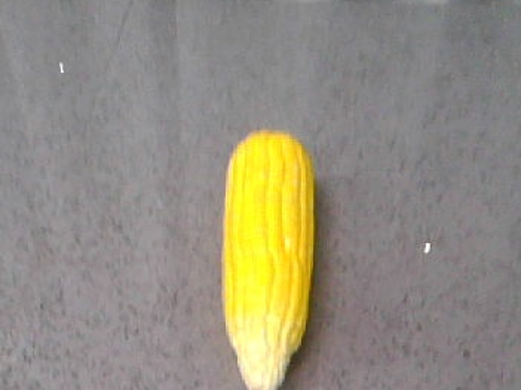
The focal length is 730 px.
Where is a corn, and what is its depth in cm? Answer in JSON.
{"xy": [267, 205], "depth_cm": 38.9}
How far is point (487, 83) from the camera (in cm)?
55.8
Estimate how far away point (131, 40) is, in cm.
61.3
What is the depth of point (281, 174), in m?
0.41
